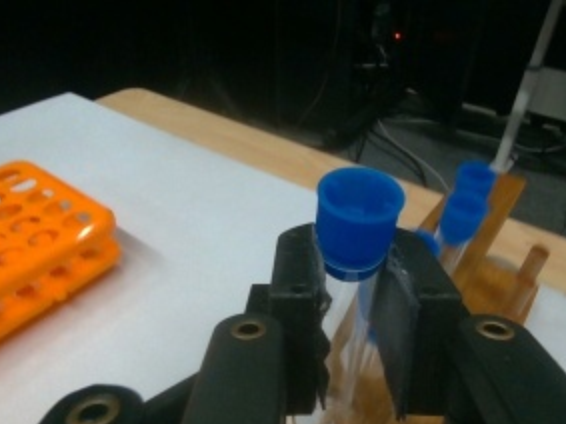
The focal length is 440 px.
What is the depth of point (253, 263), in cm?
32.5
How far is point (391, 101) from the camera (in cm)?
195.3
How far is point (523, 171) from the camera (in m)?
1.638
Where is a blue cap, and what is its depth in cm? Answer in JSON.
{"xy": [361, 195], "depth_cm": 7.4}
